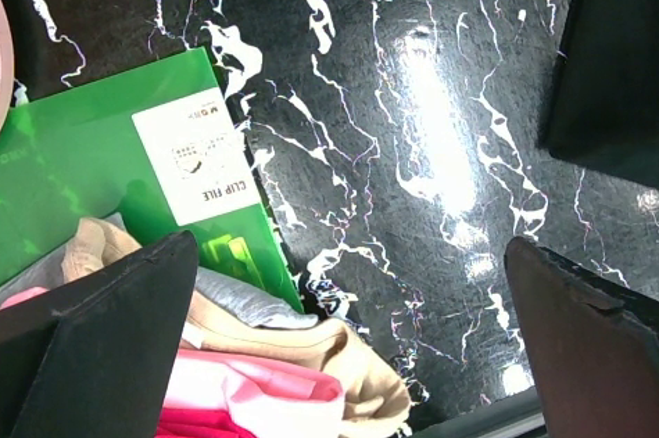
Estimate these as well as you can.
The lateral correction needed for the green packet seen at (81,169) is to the left.
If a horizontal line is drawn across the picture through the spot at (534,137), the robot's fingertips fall below it.
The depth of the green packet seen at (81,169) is 12.3 inches.
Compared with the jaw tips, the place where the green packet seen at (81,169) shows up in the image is higher.
